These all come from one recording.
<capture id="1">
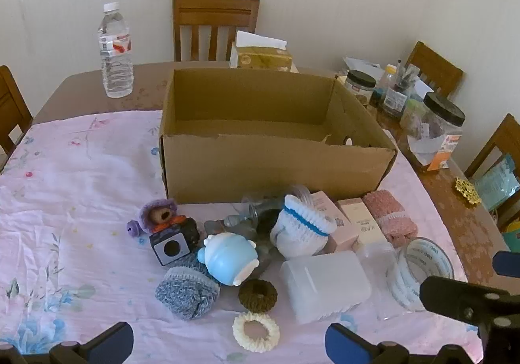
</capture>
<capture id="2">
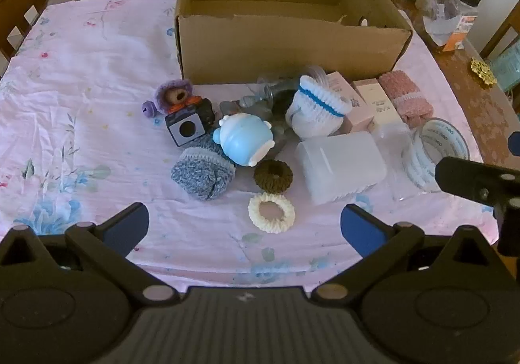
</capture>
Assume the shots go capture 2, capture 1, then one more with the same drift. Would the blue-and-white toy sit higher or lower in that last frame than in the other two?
lower
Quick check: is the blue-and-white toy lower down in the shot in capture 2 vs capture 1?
no
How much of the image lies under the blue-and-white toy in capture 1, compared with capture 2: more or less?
less
